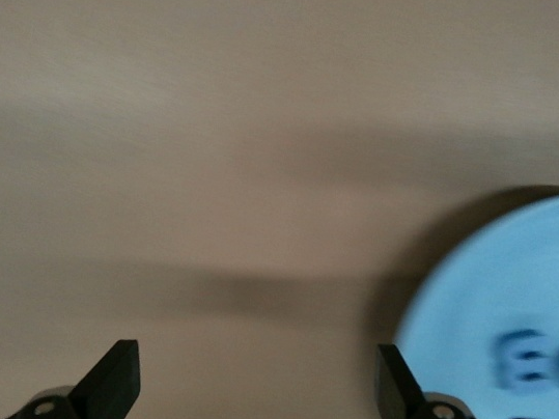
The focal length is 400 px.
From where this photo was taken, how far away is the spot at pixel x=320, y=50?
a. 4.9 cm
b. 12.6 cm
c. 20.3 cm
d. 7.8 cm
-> c
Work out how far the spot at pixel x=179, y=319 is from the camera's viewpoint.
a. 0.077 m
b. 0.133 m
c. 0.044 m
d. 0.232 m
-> d
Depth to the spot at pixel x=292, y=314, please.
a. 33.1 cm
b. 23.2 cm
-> b
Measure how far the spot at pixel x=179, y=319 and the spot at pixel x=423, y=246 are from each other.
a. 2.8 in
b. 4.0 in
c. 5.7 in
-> c
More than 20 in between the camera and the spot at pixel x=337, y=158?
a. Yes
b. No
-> b
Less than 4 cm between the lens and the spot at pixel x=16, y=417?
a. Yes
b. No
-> b
